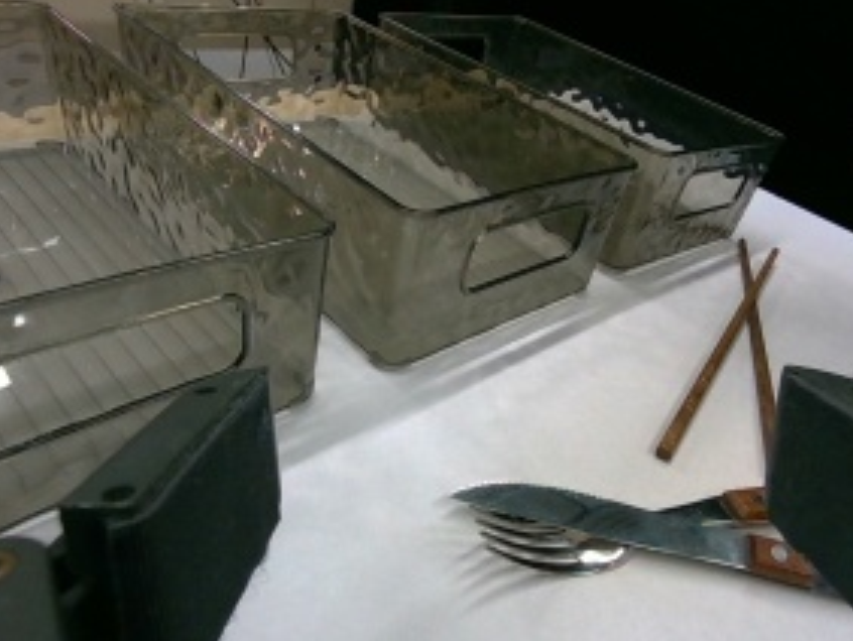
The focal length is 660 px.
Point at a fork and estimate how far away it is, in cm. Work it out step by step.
Pixel: (549, 548)
Opposite edges: (483, 533), (618, 564)
Apparent span = √((618 - 483)² + (564 - 533)²) = 139 px
Physical span ≈ 4.8 cm
Depth = focal length · physical span / apparent span = 660 · 4.8 / 139 = 22.8 cm
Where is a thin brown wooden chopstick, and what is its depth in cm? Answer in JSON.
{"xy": [673, 433], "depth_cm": 28.3}
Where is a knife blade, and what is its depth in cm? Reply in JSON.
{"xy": [606, 518], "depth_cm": 23.2}
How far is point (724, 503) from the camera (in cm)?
24.7
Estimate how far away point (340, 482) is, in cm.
23.1
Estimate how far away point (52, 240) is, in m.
0.303
